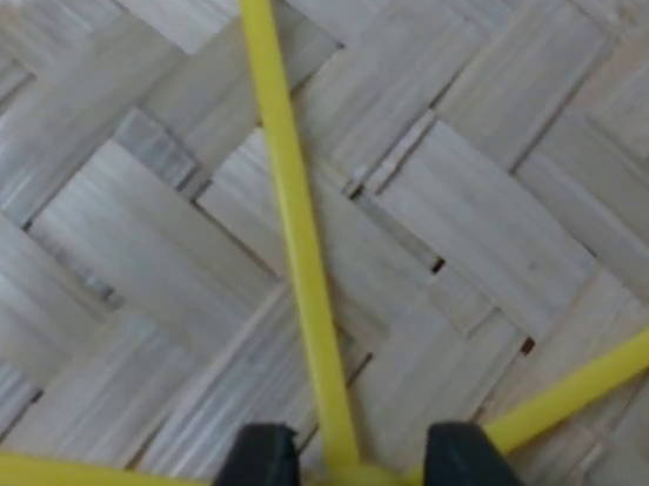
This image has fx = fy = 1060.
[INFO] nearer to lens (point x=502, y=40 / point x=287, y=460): Point x=287, y=460
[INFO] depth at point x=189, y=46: 142 millimeters
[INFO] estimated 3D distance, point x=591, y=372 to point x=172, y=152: 59 millimeters
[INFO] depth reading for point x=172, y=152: 135 millimeters
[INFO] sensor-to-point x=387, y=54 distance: 145 millimeters
